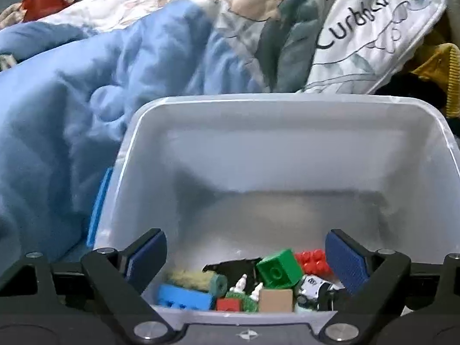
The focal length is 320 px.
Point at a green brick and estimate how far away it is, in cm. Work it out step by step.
Position in the image: (277, 268)
Edges: (259, 279), (300, 265)
Size in the image = √((300 - 259)² + (279 - 265)²) = 43 px
True size ≈ 4.0 cm
Depth = focal length × true size / size in the image = 320 × 4.0 / 43 = 29.8 cm
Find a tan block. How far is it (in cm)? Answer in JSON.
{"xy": [276, 300], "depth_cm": 25.9}
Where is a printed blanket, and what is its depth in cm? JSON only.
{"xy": [354, 26], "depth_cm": 37.4}
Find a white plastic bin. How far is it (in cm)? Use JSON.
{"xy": [289, 109], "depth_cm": 26.6}
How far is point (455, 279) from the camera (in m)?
0.073
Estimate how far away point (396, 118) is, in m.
0.265
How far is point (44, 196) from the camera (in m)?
0.231
